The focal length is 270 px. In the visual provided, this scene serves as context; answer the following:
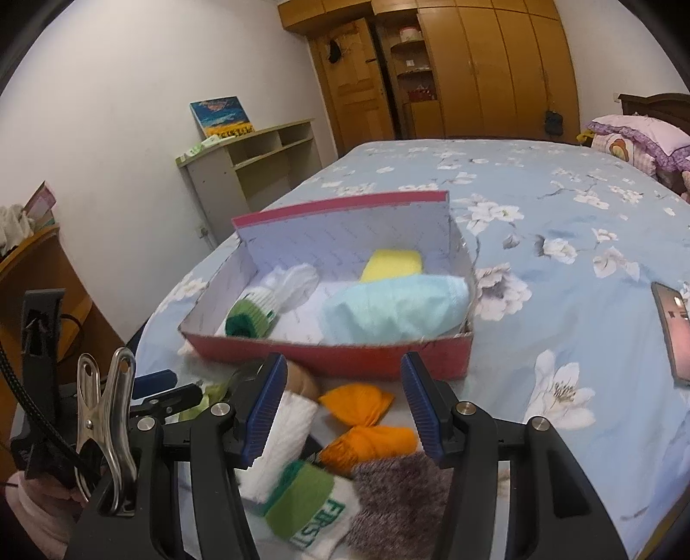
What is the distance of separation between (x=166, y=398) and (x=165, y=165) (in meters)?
1.574

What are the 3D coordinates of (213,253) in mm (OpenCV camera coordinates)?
(-269, -74, 494)

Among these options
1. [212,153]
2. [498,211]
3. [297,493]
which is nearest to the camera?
[297,493]

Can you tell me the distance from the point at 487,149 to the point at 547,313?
3.008 ft

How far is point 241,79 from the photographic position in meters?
1.552

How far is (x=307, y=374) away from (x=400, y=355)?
2.85 inches

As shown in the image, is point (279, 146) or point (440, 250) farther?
point (279, 146)

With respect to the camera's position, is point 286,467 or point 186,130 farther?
point 186,130

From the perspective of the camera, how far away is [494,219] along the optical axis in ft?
1.144

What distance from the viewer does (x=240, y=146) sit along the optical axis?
155.1cm

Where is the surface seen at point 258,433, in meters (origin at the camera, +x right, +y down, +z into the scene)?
(-0.028, 0.047, 0.075)

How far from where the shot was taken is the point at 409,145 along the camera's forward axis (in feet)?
3.402

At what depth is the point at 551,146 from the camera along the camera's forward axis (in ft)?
2.865

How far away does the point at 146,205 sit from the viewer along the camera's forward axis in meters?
1.102

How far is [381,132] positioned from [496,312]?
325.3 centimetres

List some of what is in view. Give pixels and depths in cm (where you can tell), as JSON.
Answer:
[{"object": "bed", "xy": [560, 224], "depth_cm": 31.5}, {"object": "phone", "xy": [672, 331]}]

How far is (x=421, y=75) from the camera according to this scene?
2218 millimetres

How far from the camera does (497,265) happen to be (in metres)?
0.265
